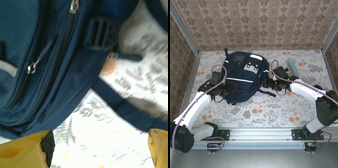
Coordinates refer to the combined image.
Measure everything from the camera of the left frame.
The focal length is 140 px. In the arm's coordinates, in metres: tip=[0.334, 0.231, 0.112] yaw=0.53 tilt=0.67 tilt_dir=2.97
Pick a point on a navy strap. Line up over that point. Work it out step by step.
Navy strap: pixel (133, 112)
Where the gripper would land: (137, 110)
Gap right in the image: about -0.005 m
Gap up in the image: about -0.003 m
Image right, in the arm's axes = (cos(yaw), sin(yaw)) = (cos(0.53), sin(0.53)) = (0.863, 0.506)
Image up, in the arm's axes = (-sin(yaw), cos(yaw)) = (-0.506, 0.863)
Move = gap right * image right + gap up * image up = -0.005 * (0.863, 0.506) + (-0.003) * (-0.506, 0.863) = (-0.003, -0.005) m
New position = tip + move = (0.334, 0.231) + (-0.003, -0.005) = (0.331, 0.226) m
Distance to move = sqrt((-0.003)^2 + (-0.005)^2) = 0.006 m
Lined up before the move (within 0.02 m)? 0.006 < 0.02, so yes
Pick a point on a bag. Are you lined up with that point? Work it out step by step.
Bag: pixel (38, 62)
Where the gripper would land: (137, 110)
Gap right in the image: about -0.085 m
Gap up in the image: about 0.058 m
Image right, in the arm's axes = (cos(yaw), sin(yaw)) = (cos(0.53), sin(0.53)) = (0.863, 0.506)
Image up, in the arm's axes = (-sin(yaw), cos(yaw)) = (-0.506, 0.863)
Move = gap right * image right + gap up * image up = -0.085 * (0.863, 0.506) + 0.058 * (-0.506, 0.863) = (-0.103, 0.007) m
New position = tip + move = (0.334, 0.231) + (-0.103, 0.007) = (0.231, 0.238) m
Distance to move = sqrt((-0.103)^2 + 0.007^2) = 0.103 m
Lined up (within 0.02 m)? 0.103 >= 0.02, so no
